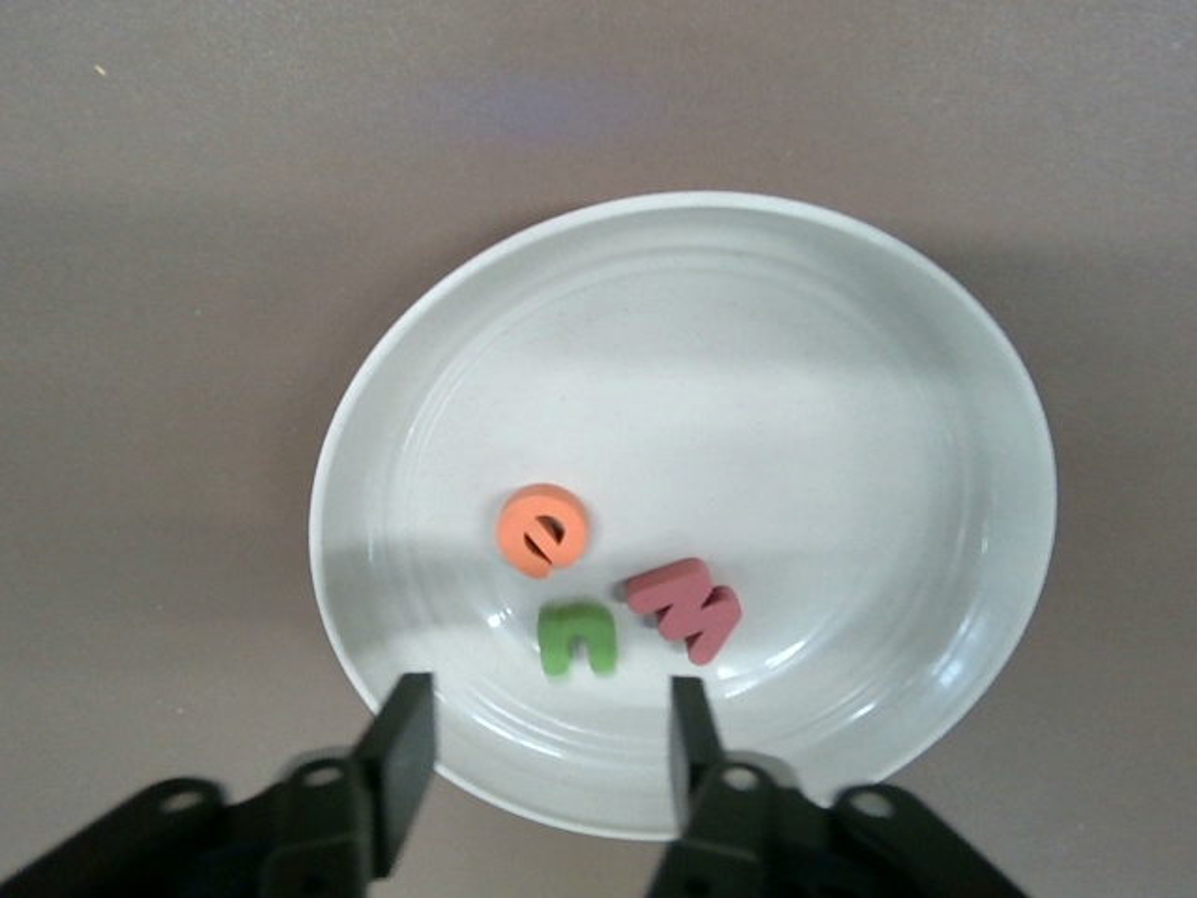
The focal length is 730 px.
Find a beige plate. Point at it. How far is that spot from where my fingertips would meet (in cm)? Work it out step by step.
Where the fingertips would meet: pixel (555, 715), depth: about 16.4 cm
Beige plate: pixel (685, 507), depth: about 21.1 cm
Ahead = object depth - fingertip depth = 21.1 - 16.4 = 4.7 cm
Right of the fingertips: about 3.5 cm
Down from the fingertips: about -4.3 cm
Total distance = sqrt(ahead^2 + right^2 + down^2) = sqrt(4.7^2 + 3.5^2 + (-4.3)^2) = 7.3 cm
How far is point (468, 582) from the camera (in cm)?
21.8
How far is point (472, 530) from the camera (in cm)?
21.1
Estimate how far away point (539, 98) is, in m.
0.173
